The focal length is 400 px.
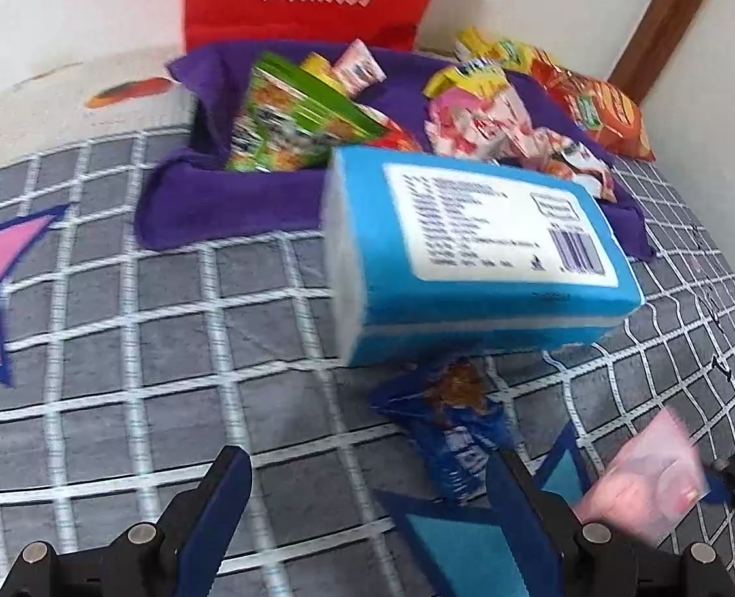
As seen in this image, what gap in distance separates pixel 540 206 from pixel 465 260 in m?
0.07

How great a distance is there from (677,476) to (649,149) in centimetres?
47.9

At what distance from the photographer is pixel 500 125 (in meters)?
0.25

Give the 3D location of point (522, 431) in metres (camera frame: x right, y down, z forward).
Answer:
(0.077, 0.064, 0.179)

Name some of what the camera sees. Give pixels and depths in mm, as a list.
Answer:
- blue tissue pack [481, 261]: 155 mm
- grey checked cloth [115, 418]: 140 mm
- dark blue snack packet [455, 418]: 162 mm
- purple cloth [193, 202]: 183 mm

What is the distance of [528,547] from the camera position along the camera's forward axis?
0.07 m

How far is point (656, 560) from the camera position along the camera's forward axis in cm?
5.6

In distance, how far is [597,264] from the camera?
176mm

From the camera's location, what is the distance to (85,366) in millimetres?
149

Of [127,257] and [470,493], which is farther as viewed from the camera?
[127,257]

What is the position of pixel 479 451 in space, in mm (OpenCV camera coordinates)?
(48, 63, 155)

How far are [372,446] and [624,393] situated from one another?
16.7 centimetres

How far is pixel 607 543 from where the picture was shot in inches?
2.36

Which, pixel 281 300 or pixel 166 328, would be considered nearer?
pixel 166 328

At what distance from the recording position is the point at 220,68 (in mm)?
260

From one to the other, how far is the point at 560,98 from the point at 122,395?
0.46 m

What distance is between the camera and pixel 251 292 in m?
0.19

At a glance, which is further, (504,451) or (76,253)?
(76,253)
